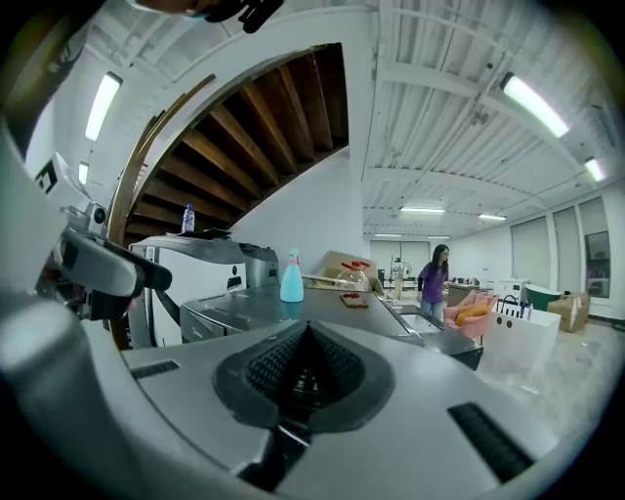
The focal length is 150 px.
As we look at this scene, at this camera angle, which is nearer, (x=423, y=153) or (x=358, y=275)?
(x=358, y=275)

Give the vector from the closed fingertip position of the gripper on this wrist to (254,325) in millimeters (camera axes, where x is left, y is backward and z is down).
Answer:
(119, -178, 114)

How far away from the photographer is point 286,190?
1.871 metres

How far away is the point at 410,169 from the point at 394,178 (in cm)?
38.5

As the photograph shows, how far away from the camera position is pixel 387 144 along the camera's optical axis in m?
1.759

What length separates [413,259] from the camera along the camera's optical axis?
17.316 ft

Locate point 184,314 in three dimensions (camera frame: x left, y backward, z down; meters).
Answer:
(0.357, -0.311, 0.185)

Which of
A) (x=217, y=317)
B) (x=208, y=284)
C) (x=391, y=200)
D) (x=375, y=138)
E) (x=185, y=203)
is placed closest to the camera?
(x=217, y=317)

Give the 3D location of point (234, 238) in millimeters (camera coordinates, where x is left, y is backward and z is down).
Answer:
(1105, -1942, -134)

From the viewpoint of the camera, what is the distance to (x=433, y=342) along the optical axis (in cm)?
61.8

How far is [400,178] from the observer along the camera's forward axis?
2335 mm

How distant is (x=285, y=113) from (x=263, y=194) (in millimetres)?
1062

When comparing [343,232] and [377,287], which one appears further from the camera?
[343,232]

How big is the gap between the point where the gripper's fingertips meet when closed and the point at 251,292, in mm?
557

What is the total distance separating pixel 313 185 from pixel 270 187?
1.953 feet

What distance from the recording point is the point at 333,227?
1840 millimetres

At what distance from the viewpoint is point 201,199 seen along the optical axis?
1.394 m

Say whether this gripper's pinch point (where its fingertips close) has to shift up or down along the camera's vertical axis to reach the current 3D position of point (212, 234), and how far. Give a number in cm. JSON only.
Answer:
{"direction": "up", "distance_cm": 12.7}

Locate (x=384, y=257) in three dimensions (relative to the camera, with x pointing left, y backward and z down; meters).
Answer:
(-2.894, -5.648, 0.370)

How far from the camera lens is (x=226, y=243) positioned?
764 millimetres

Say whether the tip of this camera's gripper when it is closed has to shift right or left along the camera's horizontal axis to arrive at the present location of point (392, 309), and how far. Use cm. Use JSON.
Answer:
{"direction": "right", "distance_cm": 26.2}

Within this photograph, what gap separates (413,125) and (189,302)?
2.557 metres

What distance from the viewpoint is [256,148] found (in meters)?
1.290

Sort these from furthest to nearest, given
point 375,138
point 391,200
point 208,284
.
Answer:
1. point 391,200
2. point 375,138
3. point 208,284

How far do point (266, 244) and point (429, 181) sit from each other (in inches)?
123.57

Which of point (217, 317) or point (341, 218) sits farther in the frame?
point (341, 218)

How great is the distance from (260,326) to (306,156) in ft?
6.389
